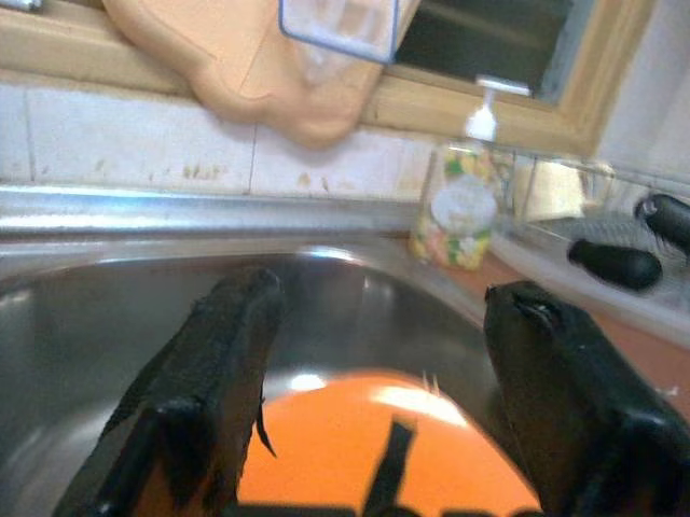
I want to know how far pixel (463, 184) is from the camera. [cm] 43.5 centimeters.
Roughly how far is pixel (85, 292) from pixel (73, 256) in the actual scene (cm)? 2.9 centimeters.
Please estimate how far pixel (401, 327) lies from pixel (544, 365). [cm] 33.8 centimeters.
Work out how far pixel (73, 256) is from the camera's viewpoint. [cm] 33.2 centimeters.
